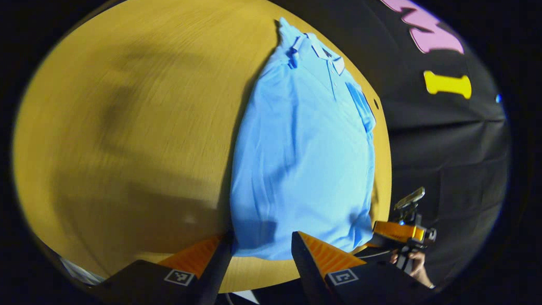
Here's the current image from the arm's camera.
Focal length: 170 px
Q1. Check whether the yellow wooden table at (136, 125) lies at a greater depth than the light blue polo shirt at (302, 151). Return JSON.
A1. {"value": false}

